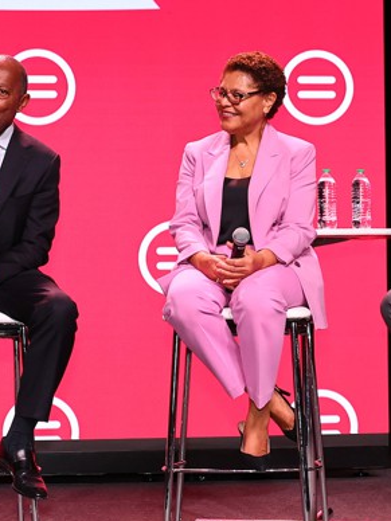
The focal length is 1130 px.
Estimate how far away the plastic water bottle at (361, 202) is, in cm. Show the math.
Edges: (360, 168), (361, 228)
Actual size ≈ 26.6 cm
Size in the image = sqrt((361 - 360)^2 + (228 - 168)^2) = 60 px
Distance from the camera = focal length * actual size / size in the image = 1130 * 26.6 / 60 = 501.0 cm
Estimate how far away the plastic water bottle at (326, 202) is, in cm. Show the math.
Edges: (327, 168), (327, 228)
Actual size ≈ 26.3 cm
Size in the image = 228 - 168 = 60 px
Distance from the camera = focal length * actual size / size in the image = 1130 * 26.3 / 60 = 495.3 cm
